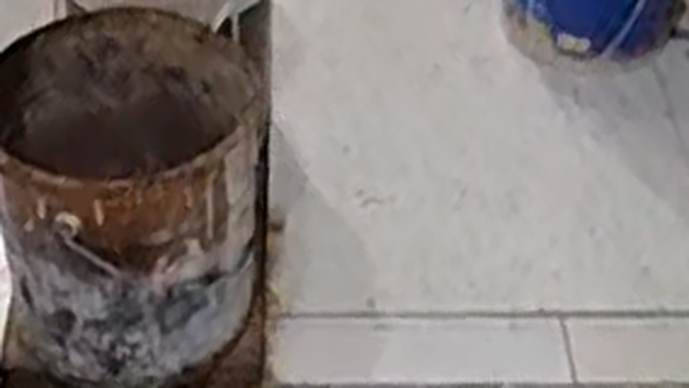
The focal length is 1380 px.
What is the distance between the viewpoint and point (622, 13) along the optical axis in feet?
6.51

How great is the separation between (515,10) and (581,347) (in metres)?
0.62

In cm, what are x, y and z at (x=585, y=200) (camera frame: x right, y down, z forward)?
(33.7, 0.9, 190.5)

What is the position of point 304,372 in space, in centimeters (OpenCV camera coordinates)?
(-4.8, 21.4, 165.3)

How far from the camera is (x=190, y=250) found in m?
1.43

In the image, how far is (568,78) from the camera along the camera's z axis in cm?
203.4

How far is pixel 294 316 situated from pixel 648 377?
0.44 meters

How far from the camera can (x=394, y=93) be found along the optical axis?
6.621ft

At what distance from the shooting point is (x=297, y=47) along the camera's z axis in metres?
2.06

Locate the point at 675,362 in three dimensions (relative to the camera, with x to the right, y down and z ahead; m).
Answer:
(0.386, 0.197, 1.587)

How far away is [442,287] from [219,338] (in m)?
0.35

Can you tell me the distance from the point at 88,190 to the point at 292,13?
816 millimetres

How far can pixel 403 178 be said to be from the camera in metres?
1.91

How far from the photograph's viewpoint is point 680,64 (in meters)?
2.11

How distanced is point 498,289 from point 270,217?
0.32 metres

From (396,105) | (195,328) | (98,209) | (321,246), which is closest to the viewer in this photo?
(98,209)

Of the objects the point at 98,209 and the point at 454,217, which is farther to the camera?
the point at 454,217

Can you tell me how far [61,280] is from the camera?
1.41 m

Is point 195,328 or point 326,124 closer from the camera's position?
point 195,328

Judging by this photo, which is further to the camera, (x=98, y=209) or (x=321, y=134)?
(x=321, y=134)

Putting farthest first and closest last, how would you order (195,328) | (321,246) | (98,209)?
(321,246) → (195,328) → (98,209)

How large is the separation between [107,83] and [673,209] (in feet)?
2.69

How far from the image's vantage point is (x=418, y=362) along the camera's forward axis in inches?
65.97
